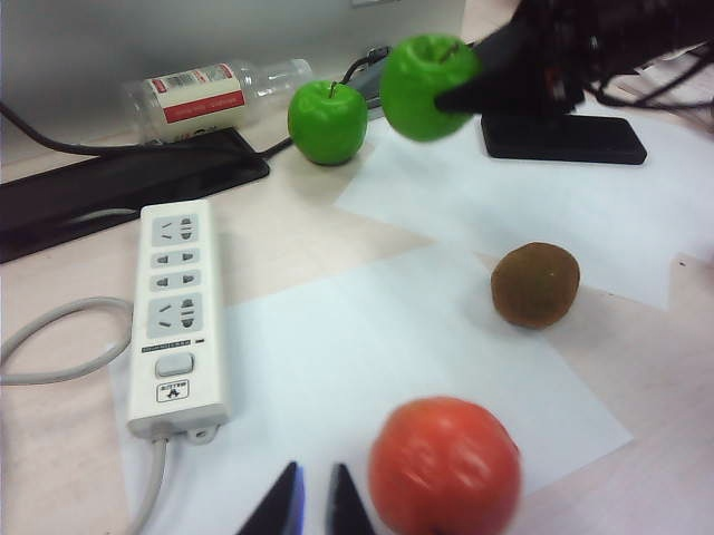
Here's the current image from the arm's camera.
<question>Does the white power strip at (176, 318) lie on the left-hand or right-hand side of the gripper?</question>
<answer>left</answer>
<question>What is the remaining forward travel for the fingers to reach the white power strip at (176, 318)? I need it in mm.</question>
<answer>214</answer>
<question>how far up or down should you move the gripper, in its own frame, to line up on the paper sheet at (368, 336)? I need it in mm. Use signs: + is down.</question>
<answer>147</answer>
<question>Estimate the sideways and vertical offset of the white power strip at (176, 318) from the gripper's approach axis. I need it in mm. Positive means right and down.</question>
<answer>[-119, 114]</answer>
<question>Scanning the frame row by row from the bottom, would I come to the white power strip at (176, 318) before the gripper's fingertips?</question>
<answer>no</answer>
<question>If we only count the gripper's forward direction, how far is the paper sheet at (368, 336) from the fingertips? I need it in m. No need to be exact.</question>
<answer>0.24</answer>
